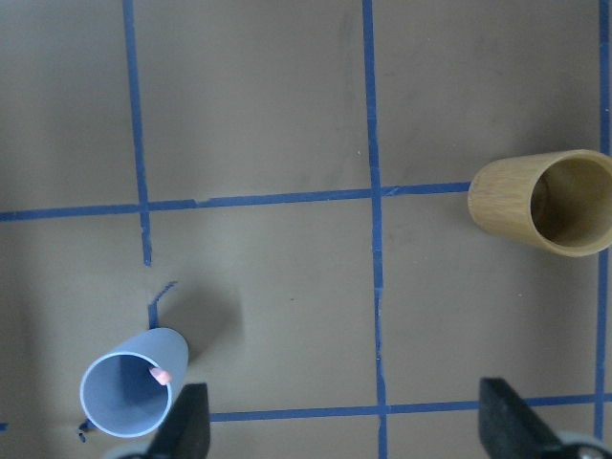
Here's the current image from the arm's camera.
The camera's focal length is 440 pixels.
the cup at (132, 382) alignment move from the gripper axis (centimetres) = 19 left / 13 down
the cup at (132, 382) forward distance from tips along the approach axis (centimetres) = 27
